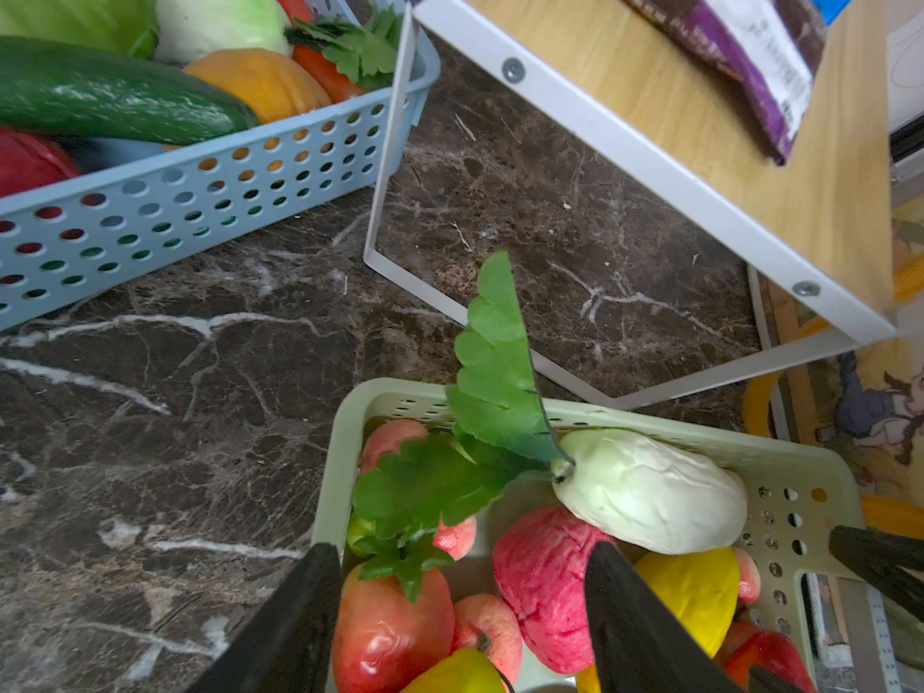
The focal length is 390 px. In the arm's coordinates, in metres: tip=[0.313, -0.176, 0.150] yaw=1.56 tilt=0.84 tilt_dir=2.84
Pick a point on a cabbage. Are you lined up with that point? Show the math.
Cabbage: pixel (112, 25)
Where the gripper would land, going straight down: (391, 533)
Error right in the image ~ -0.136 m
Error up in the image ~ 0.195 m
Image right, in the arm's axes = (cos(yaw), sin(yaw)) = (cos(1.56), sin(1.56)) = (0.011, 1.000)
Image up, in the arm's axes = (-sin(yaw), cos(yaw)) = (-1.000, 0.011)
Move = error right * image right + error up * image up = -0.136 * (0.011, 1.000) + 0.195 * (-1.000, 0.011) = (-0.196, -0.134) m
New position = tip + move = (0.313, -0.176) + (-0.196, -0.134) = (0.117, -0.310) m
Distance to move = sqrt((-0.196)**2 + (-0.134)**2) = 0.237 m
Lined up (within 0.02 m)? 0.237 >= 0.02, so no
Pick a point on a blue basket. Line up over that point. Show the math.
Blue basket: pixel (32, 251)
Where the gripper would land, going straight down: (391, 533)
Error right in the image ~ -0.156 m
Error up in the image ~ 0.106 m
Image right, in the arm's axes = (cos(yaw), sin(yaw)) = (cos(1.56), sin(1.56)) = (0.011, 1.000)
Image up, in the arm's axes = (-sin(yaw), cos(yaw)) = (-1.000, 0.011)
Move = error right * image right + error up * image up = -0.156 * (0.011, 1.000) + 0.106 * (-1.000, 0.011) = (-0.108, -0.155) m
New position = tip + move = (0.313, -0.176) + (-0.108, -0.155) = (0.205, -0.331) m
Distance to move = sqrt((-0.108)**2 + (-0.155)**2) = 0.189 m
Lined up to begin with (within 0.02 m)? 0.189 >= 0.02, so no
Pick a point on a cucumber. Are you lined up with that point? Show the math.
Cucumber: pixel (12, 82)
Where the gripper would land, going straight down: (391, 533)
Error right in the image ~ -0.151 m
Error up in the image ~ 0.146 m
Image right, in the arm's axes = (cos(yaw), sin(yaw)) = (cos(1.56), sin(1.56)) = (0.011, 1.000)
Image up, in the arm's axes = (-sin(yaw), cos(yaw)) = (-1.000, 0.011)
Move = error right * image right + error up * image up = -0.151 * (0.011, 1.000) + 0.146 * (-1.000, 0.011) = (-0.148, -0.149) m
New position = tip + move = (0.313, -0.176) + (-0.148, -0.149) = (0.165, -0.325) m
Distance to move = sqrt((-0.148)**2 + (-0.149)**2) = 0.210 m
Lined up (within 0.02 m)? 0.210 >= 0.02, so no
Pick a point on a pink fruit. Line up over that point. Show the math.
Pink fruit: pixel (540, 556)
Where the gripper would land, going straight down: (391, 533)
Error right in the image ~ 0.071 m
Error up in the image ~ -0.011 m
Image right, in the arm's axes = (cos(yaw), sin(yaw)) = (cos(1.56), sin(1.56)) = (0.011, 1.000)
Image up, in the arm's axes = (-sin(yaw), cos(yaw)) = (-1.000, 0.011)
Move = error right * image right + error up * image up = 0.071 * (0.011, 1.000) + (-0.011) * (-1.000, 0.011) = (0.012, 0.071) m
New position = tip + move = (0.313, -0.176) + (0.012, 0.071) = (0.325, -0.105) m
Distance to move = sqrt(0.012**2 + 0.071**2) = 0.072 m
Lined up to begin with (within 0.02 m)? 0.072 >= 0.02, so no
